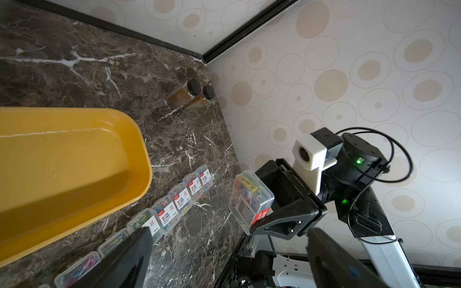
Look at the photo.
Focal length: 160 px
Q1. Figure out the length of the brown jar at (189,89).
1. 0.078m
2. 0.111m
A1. 2

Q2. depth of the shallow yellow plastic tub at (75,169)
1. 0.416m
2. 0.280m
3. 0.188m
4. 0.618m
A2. 2

